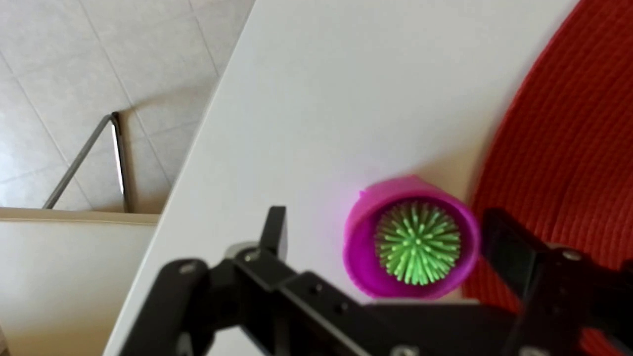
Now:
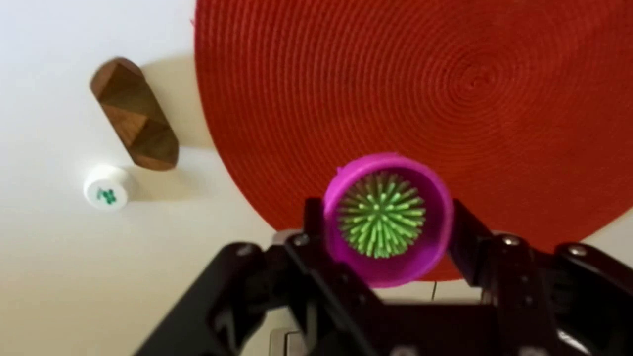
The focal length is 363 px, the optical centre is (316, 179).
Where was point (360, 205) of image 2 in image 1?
moved
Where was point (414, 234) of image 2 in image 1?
moved
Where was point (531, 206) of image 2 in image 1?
out of view
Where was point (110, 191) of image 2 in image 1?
out of view
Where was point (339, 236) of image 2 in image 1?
moved
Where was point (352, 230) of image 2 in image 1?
moved
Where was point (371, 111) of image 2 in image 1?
out of view
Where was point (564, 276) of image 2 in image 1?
on the gripper
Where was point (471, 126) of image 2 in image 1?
out of view
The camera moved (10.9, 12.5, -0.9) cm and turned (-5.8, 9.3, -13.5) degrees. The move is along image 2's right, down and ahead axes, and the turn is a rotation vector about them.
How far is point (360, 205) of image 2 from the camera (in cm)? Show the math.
Same point in image 1: it moved, so can't triangulate
Estimated depth ≈ 15.4 cm
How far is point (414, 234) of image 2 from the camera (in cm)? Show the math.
Same point in image 1: it moved, so can't triangulate
Estimated depth ≈ 15.6 cm
